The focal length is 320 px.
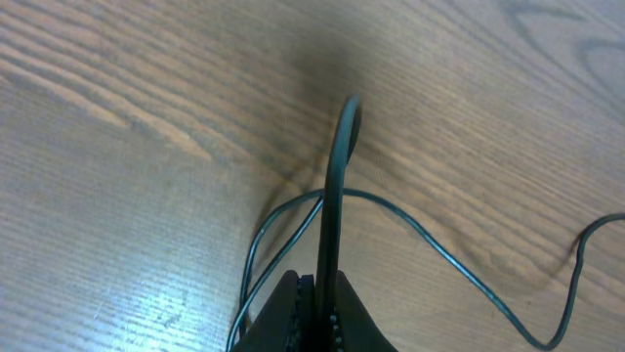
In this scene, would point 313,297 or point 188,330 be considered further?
point 188,330

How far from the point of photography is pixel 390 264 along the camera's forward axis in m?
0.246

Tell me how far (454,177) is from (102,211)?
0.877 ft

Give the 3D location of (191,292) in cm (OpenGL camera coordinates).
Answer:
(-8.2, -7.8, -21.1)

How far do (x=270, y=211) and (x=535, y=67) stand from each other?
293 mm

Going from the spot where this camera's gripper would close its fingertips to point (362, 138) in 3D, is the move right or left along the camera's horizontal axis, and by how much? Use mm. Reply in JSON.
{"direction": "right", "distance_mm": 39}

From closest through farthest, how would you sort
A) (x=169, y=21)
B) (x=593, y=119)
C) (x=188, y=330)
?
(x=188, y=330), (x=169, y=21), (x=593, y=119)

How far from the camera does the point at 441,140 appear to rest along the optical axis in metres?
0.273

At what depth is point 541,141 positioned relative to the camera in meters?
0.299

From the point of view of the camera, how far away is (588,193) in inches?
11.95

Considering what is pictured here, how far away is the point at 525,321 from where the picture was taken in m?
0.268

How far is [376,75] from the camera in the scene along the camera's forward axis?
0.873 ft

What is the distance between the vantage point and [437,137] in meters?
0.272

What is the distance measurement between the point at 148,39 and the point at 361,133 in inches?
6.79

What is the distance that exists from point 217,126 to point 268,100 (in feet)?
0.141

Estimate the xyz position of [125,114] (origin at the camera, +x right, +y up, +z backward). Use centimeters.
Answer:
(-13.0, 4.2, -21.6)

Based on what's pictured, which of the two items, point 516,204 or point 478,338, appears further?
point 516,204

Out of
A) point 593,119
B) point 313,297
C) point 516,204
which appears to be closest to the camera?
point 313,297

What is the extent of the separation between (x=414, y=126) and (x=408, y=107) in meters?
0.017

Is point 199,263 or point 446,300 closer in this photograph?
point 199,263

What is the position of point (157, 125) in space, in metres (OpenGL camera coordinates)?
(-0.110, 0.035, -0.220)

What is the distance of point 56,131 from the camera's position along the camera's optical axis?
0.205m

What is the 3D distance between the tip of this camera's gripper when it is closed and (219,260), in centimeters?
14.1

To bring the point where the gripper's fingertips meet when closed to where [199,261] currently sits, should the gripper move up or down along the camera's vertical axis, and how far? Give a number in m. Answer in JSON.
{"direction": "down", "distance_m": 0.024}

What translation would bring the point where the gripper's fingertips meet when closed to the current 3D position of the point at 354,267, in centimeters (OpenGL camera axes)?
(3.0, -3.5, -14.4)

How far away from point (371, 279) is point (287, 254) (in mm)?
68

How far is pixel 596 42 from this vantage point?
334mm
